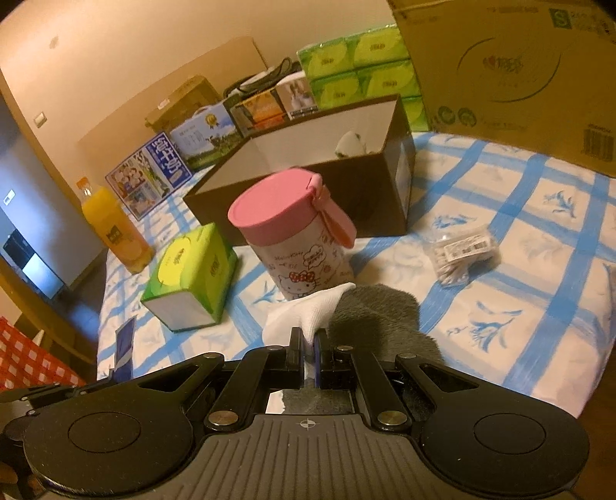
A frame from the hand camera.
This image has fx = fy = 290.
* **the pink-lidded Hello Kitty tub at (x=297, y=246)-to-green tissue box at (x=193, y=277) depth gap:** 7.8 cm
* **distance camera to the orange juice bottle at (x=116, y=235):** 55.9 cm
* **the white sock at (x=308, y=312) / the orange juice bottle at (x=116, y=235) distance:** 60.6 cm
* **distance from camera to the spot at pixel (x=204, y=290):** 35.7 cm
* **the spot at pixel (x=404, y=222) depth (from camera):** 34.3 cm
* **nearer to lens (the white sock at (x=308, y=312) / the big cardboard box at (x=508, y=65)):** the white sock
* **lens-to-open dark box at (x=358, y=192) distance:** 32.3 cm
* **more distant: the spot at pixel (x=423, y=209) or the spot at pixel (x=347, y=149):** the spot at pixel (x=347, y=149)
